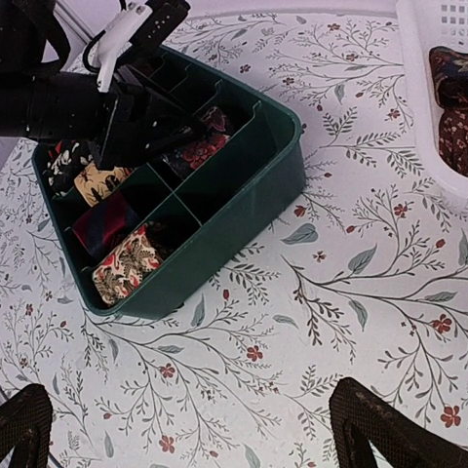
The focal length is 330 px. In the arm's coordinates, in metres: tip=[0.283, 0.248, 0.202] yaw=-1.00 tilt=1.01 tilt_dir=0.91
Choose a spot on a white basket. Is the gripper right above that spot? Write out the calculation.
White basket: at (426, 15)
Where the gripper would land: (299, 388)
Offset right in the image ≈ 0.225 m
Offset up in the image ≈ 0.300 m
Image right, in the arm's axes = (cos(yaw), sin(yaw)) = (cos(-1.00), sin(-1.00)) = (0.540, -0.841)
Image up, in the arm's axes = (-sin(yaw), cos(yaw)) = (0.841, 0.540)
Move = offset right × image right + offset up × image up = 0.225 × (0.540, -0.841) + 0.300 × (0.841, 0.540) = (0.374, -0.027) m
Goal = tip + move = (0.283, 0.248) + (0.374, -0.027) = (0.657, 0.221) m
Distance to move = √(0.374² + (-0.027)²) = 0.375 m
Lined up (within 0.02 m)? 0.375 ≥ 0.02, so no
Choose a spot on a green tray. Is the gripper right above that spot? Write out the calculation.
Green tray: at (257, 195)
Where the gripper would land: (299, 388)
Offset right in the image ≈ 0.000 m
Offset up in the image ≈ 0.146 m
Image right, in the arm's axes = (cos(yaw), sin(yaw)) = (cos(-1.00), sin(-1.00)) = (0.540, -0.841)
Image up, in the arm's axes = (-sin(yaw), cos(yaw)) = (0.841, 0.540)
Move = offset right × image right + offset up × image up = 0.000 × (0.540, -0.841) + 0.146 × (0.841, 0.540) = (0.123, 0.079) m
Goal = tip + move = (0.283, 0.248) + (0.123, 0.079) = (0.406, 0.327) m
Distance to move = √(0.123² + 0.079²) = 0.146 m
Lined up (within 0.02 m)? 0.146 ≥ 0.02, so no
